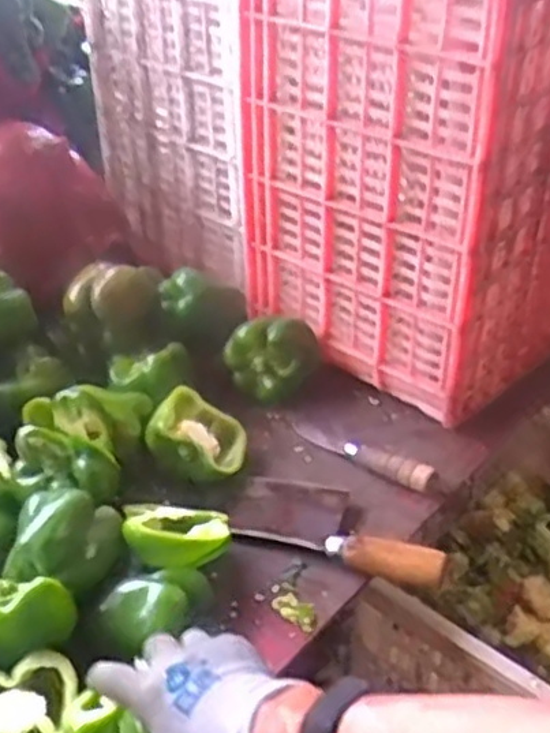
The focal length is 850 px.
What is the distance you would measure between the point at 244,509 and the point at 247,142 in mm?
398

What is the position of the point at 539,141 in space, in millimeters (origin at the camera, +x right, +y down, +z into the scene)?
(255, -217, 805)

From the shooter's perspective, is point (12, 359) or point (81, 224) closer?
point (12, 359)

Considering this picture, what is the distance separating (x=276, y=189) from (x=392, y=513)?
1.209 feet

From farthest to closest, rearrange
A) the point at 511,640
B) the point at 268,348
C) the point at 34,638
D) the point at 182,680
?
the point at 268,348 → the point at 511,640 → the point at 34,638 → the point at 182,680

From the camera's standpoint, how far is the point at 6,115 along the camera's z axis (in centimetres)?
110.6

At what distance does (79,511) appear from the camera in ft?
2.252

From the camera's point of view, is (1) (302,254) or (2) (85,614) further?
(1) (302,254)

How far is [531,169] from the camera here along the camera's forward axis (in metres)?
0.808

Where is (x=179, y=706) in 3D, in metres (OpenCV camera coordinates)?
(-0.057, 0.205, 0.518)

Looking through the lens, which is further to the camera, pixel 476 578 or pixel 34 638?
pixel 476 578

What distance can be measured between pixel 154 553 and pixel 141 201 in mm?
598

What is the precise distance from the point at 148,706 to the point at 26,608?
13.6 cm

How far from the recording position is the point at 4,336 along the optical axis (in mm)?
890

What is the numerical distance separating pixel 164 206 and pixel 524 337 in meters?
0.487

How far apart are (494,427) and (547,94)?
403 millimetres

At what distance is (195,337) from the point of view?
36.26 inches

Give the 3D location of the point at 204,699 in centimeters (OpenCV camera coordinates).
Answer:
(-4.3, 20.1, 51.6)

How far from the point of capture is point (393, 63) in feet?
2.525

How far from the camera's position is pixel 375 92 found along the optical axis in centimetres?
79.0

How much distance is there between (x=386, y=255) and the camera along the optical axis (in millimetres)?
847

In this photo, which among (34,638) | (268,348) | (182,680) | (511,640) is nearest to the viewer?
(182,680)

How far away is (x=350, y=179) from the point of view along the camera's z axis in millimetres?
844
